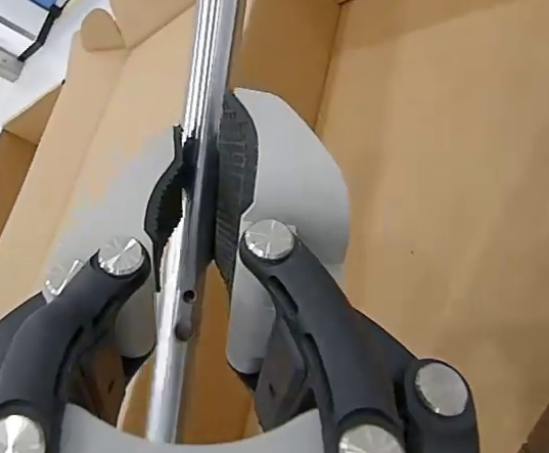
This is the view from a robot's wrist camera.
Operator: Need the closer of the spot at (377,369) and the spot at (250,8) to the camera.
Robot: The spot at (377,369)
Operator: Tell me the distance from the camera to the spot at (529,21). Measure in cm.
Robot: Roughly 21.3 cm
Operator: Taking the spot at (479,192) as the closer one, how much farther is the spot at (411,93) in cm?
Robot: Roughly 3.8 cm
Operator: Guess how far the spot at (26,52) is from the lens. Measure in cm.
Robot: Roughly 438.6 cm
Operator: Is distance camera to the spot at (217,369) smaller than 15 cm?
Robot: No
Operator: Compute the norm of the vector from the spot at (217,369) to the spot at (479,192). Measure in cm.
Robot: Roughly 13.4 cm
